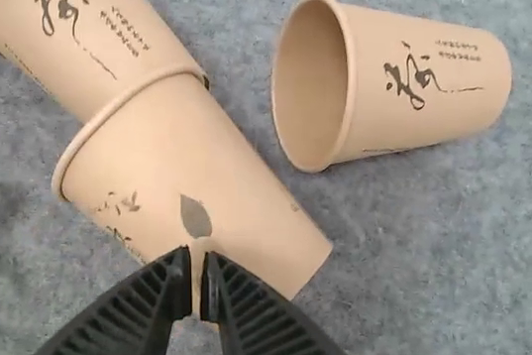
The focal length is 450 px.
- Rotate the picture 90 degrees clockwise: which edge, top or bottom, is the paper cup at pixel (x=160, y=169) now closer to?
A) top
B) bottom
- A)
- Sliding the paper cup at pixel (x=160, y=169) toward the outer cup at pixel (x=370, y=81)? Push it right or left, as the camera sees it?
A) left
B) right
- B)
